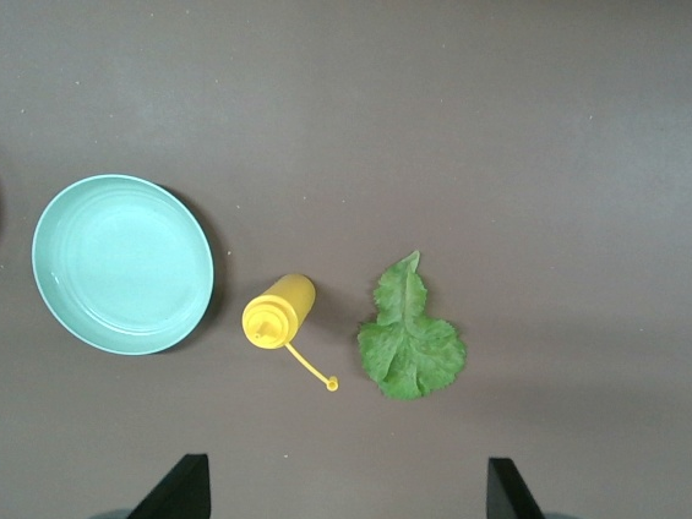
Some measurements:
Q1. In comparison with the leaf, is the mint green plate seen at (x=120, y=253) positioned left or right in the photo?
A1. left

Q2. Horizontally in the image, is the yellow squeeze bottle on the left or the right of the leaf?
A2. left

Q3. Is the width of the mint green plate seen at (x=120, y=253) smaller than 400 millimeters? (Y/N)
A3. Y

Q4. Against the leaf, is the mint green plate seen at (x=120, y=253) down or up in the picture?
A4. up

